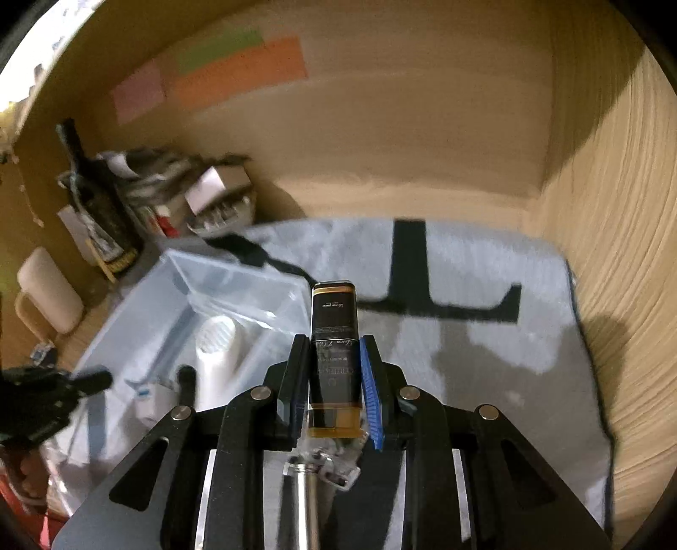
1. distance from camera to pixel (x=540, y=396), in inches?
Around 5.7 inches.
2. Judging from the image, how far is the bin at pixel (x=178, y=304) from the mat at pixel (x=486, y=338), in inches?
Around 12.2 inches.
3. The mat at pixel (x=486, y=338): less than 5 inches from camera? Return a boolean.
False
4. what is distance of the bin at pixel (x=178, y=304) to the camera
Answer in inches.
Around 9.7 inches.
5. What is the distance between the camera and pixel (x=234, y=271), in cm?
Around 19.3 centimetres.
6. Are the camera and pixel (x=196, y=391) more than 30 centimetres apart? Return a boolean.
False
